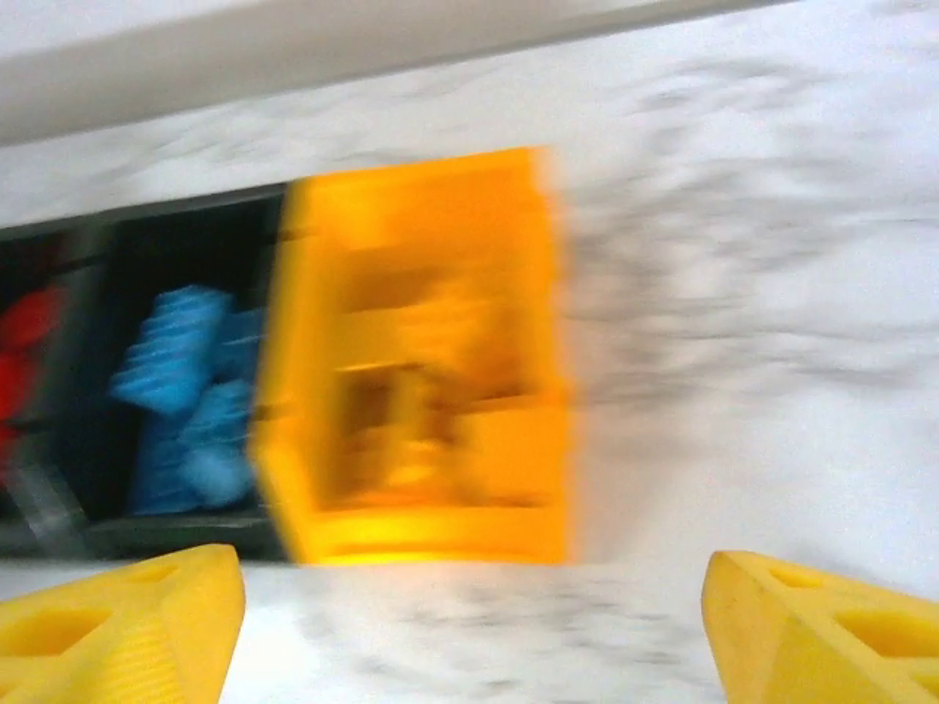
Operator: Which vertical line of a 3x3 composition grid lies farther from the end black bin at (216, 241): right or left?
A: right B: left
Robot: A: right
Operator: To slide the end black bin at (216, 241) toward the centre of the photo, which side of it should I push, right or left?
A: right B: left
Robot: B: left
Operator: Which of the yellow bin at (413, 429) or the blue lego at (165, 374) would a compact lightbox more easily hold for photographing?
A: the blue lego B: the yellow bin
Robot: A: the blue lego
